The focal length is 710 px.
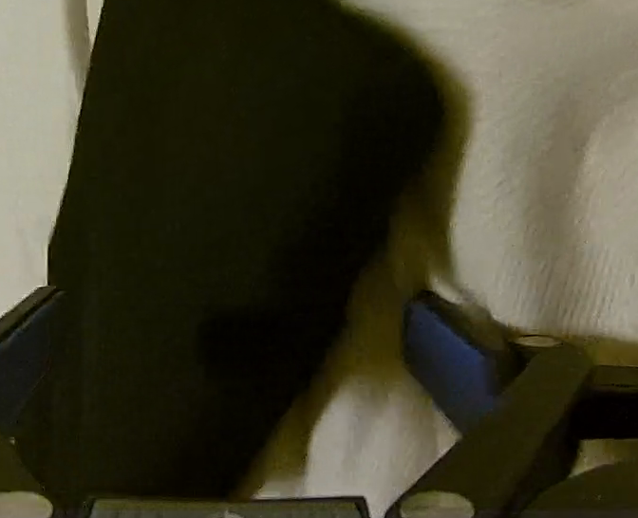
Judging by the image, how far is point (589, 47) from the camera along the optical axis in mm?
102

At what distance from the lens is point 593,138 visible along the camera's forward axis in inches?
4.07

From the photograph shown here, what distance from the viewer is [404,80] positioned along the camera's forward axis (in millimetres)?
128

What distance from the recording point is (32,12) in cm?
43.4

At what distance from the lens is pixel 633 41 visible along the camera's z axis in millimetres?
96

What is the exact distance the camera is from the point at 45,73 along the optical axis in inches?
15.90

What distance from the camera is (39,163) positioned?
0.411 meters
